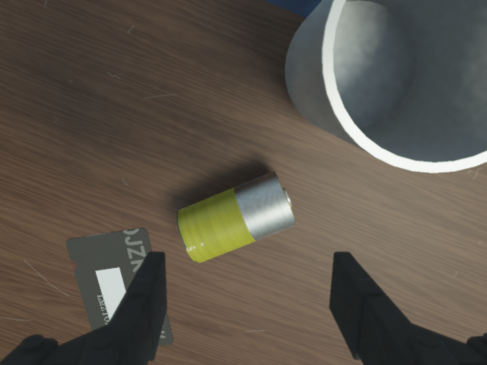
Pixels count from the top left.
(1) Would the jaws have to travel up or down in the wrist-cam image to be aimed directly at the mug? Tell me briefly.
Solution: In the picture, up.
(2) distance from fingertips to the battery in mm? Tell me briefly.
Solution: Roughly 66 millimeters.
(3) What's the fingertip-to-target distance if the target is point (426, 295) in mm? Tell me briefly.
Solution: 164 millimeters away.
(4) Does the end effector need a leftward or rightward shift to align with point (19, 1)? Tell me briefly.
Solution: It's left for point (19, 1).
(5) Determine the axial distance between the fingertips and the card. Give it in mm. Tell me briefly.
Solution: Approx. 102 millimeters.
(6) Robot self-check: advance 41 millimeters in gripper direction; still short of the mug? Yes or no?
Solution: yes
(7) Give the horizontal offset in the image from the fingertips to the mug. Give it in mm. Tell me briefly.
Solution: Looks like 86 millimeters to the right.
